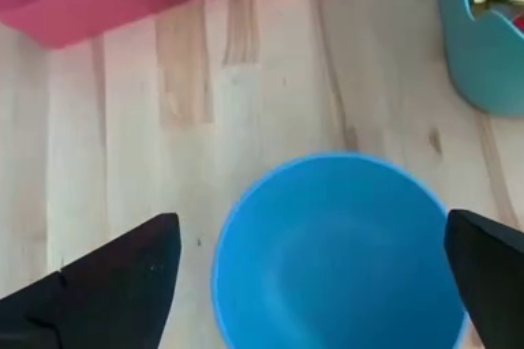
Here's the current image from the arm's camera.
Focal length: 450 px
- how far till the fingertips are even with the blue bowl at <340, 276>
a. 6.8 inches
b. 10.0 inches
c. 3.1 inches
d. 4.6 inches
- a. 6.8 inches
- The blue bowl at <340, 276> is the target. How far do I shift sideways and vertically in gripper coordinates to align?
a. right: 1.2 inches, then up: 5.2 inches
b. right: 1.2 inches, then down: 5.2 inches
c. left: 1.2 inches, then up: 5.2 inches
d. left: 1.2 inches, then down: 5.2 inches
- b. right: 1.2 inches, then down: 5.2 inches
